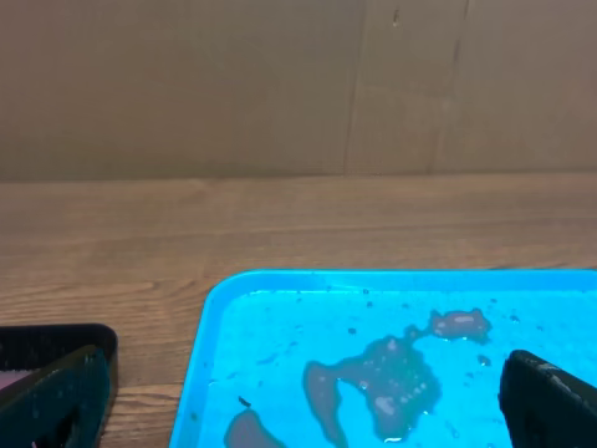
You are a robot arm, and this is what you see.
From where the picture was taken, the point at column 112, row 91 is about 548mm away.
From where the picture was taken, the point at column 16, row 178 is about 608mm away.
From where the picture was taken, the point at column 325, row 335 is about 333mm away.
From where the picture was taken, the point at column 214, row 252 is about 445mm away.
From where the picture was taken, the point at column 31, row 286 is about 384mm away.
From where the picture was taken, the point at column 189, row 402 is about 265mm away.
